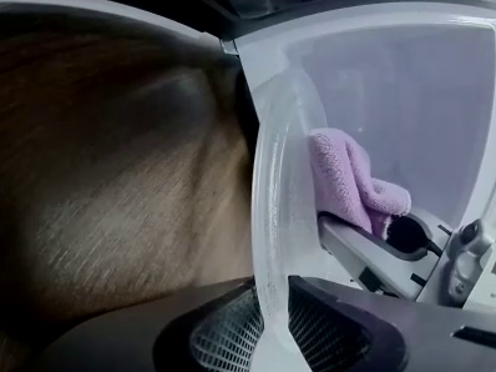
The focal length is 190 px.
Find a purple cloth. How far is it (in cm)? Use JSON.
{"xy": [364, 201], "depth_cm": 13.7}
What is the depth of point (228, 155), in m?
0.143
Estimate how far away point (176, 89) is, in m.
0.093
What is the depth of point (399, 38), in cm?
22.5
